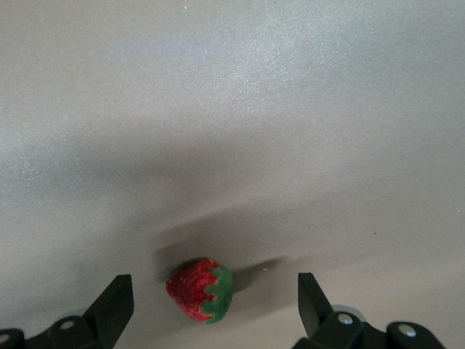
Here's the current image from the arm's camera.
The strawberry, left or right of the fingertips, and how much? Best guess: 0.007 m to the left.
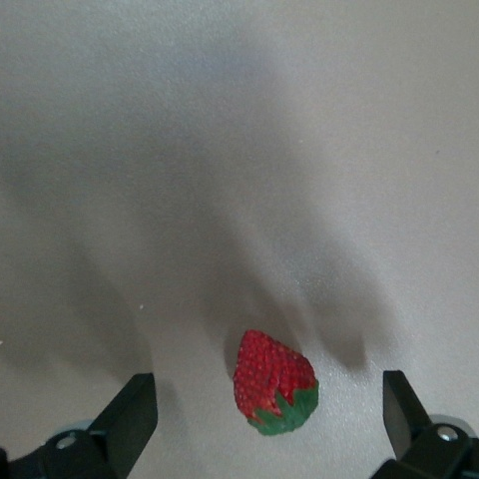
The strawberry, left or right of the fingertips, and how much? Best guess: 0.003 m to the right.
